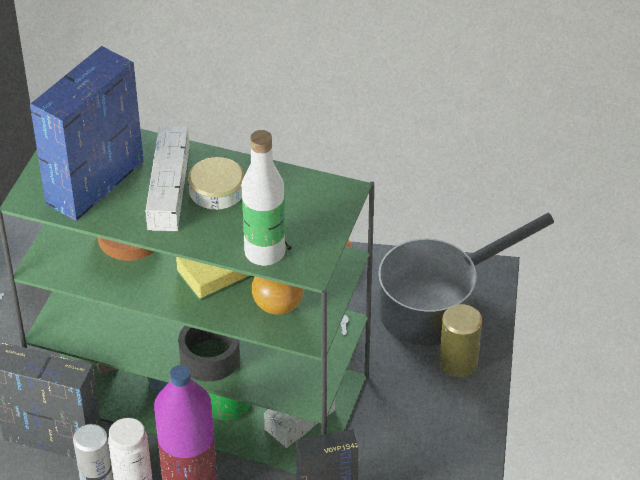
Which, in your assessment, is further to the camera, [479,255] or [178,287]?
[479,255]

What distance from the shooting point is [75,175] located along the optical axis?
8.819 feet

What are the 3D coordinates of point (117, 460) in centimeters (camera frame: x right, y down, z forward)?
(-32.0, 34.8, 290.1)

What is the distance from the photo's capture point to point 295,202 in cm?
277.4

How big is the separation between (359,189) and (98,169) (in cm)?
39.5

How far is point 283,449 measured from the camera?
303.6 centimetres

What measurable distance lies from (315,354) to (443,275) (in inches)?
22.66

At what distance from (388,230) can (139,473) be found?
1.72 m

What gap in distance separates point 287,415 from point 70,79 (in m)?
0.71

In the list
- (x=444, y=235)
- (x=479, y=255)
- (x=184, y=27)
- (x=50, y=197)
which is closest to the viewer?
(x=50, y=197)

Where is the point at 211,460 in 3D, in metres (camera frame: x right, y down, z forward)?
(-0.171, 0.347, 2.887)

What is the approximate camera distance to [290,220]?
274.9 cm

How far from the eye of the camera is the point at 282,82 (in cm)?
490.4

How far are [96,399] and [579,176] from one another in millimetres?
2014

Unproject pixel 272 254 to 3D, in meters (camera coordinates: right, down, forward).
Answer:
(-0.069, 0.021, 2.674)

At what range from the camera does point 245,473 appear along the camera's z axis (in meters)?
3.01

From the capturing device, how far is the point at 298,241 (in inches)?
107.08

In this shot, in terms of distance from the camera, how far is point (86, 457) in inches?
113.94

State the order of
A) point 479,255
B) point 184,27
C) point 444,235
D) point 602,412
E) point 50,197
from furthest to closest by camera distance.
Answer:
point 184,27 > point 444,235 > point 602,412 > point 479,255 > point 50,197

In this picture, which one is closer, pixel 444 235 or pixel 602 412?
pixel 602 412

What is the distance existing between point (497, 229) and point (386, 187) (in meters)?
0.31

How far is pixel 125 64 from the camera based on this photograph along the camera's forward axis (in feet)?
8.79

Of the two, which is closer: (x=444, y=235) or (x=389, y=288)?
(x=389, y=288)
